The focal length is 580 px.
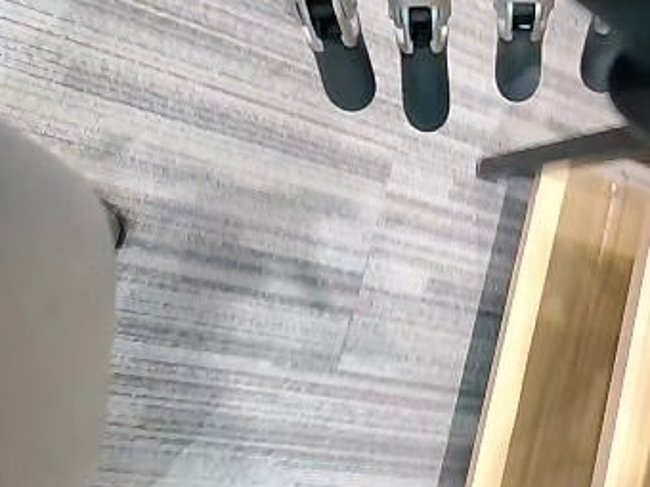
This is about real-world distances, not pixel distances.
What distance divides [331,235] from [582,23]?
0.405m

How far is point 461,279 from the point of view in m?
0.619

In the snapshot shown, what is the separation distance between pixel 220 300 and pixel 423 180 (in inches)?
9.12

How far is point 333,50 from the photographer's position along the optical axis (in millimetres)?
158

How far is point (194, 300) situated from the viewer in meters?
0.567

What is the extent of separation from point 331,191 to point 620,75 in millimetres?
523

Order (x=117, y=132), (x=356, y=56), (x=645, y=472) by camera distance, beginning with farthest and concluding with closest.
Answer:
(x=117, y=132) > (x=645, y=472) > (x=356, y=56)

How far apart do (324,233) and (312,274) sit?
4.1 cm

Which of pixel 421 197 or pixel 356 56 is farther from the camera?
pixel 421 197

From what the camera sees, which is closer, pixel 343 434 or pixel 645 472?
pixel 645 472

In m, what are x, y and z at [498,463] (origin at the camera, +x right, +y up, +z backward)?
(0.158, -0.200, -0.521)

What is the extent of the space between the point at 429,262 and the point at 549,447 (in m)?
0.215

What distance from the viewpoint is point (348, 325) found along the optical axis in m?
0.596

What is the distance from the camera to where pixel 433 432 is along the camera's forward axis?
24.36 inches

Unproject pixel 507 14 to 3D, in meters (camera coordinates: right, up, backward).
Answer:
(0.050, 0.064, -0.149)

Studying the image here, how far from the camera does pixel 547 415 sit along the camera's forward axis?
519 mm

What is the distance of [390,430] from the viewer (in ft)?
1.998

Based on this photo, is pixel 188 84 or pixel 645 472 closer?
pixel 645 472

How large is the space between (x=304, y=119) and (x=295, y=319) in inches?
7.71

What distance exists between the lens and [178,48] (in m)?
0.552

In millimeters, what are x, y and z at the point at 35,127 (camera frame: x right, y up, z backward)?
(-232, 99, -534)

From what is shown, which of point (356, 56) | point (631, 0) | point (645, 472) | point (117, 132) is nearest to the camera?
point (631, 0)

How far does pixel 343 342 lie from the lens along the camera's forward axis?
23.42 inches
